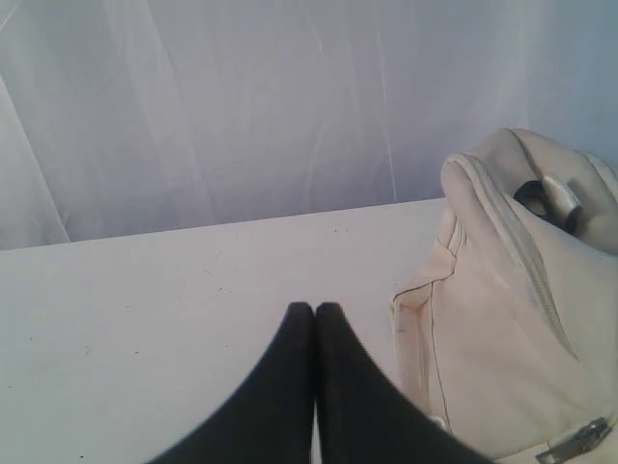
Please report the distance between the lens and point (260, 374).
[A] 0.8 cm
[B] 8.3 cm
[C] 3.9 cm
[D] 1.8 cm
[B] 8.3 cm
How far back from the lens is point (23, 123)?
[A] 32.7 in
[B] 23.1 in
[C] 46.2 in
[A] 32.7 in
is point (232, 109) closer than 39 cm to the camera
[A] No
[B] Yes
[A] No
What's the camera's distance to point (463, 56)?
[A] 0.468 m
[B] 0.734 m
[B] 0.734 m
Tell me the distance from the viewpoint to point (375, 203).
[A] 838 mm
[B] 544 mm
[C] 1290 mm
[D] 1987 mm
[A] 838 mm
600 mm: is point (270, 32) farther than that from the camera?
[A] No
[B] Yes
[B] Yes
